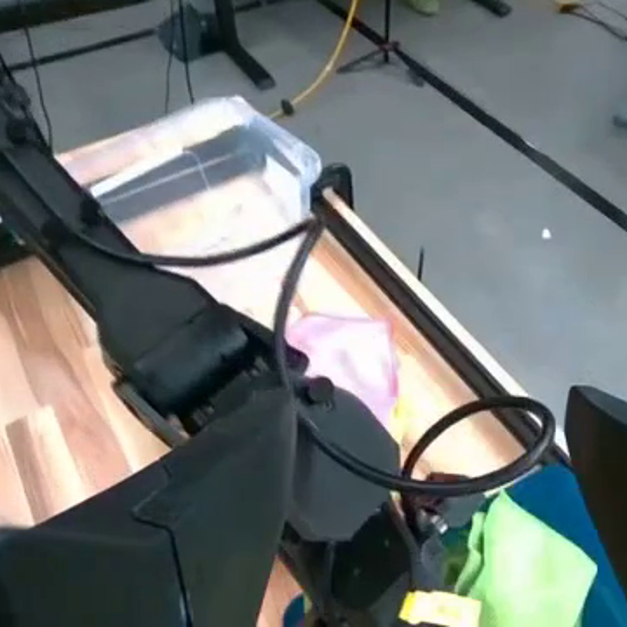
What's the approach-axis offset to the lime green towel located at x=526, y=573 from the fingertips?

About 0.197m.

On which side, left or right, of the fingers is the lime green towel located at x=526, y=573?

Right.

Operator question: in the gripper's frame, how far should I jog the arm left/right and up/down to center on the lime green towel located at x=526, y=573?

0.084m to the right; 0.239m down.

